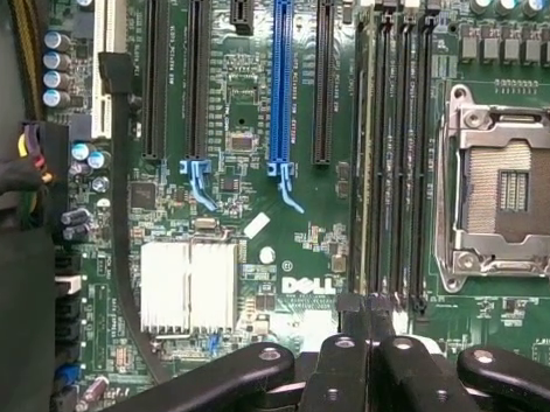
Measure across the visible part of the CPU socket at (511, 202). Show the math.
Real size ≈ 8.3 cm
Edge pixels: (511, 276), (513, 107)
Size in the image = √((513 − 511)² + (276 − 107)²) = 169 px
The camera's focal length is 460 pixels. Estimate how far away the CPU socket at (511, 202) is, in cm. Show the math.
Distance = focal length × real size ÷ size in the image = 460 × 8.3 ÷ 169 = 22.6 cm
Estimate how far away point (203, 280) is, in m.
0.217
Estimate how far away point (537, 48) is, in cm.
22.1
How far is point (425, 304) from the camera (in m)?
0.219
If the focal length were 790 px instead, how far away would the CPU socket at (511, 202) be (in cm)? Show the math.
Distance = focal length × real size ÷ size in the image = 790 × 8.3 ÷ 169 = 38.8 cm
